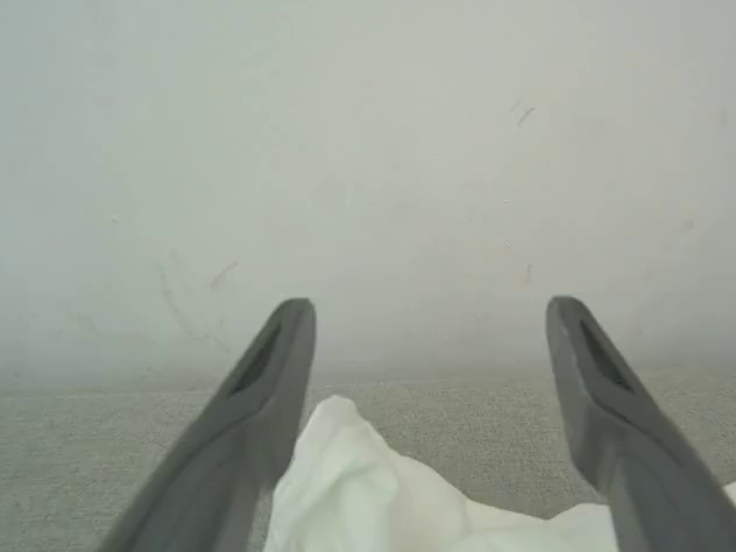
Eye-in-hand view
In this picture, how far from the camera is the pale wall at pixel <457, 59>?
Options: 0.075m | 0.037m | 0.313m | 0.153m
0.313m

Please tell me whether the point at <33, 114> or the point at <358, 320> is farther from the camera.
Options: the point at <358, 320> | the point at <33, 114>
the point at <358, 320>

From the camera, how far is the point at <587, 110>?
Options: 0.618m | 0.329m
0.329m

Can you tell how far the point at <567, 11> is from the camera?
Options: 0.295m | 0.156m | 0.082m | 0.557m
0.295m

Check whether the distance from the camera to the point at <683, 49> is below 0.2m.
Options: No | Yes
No

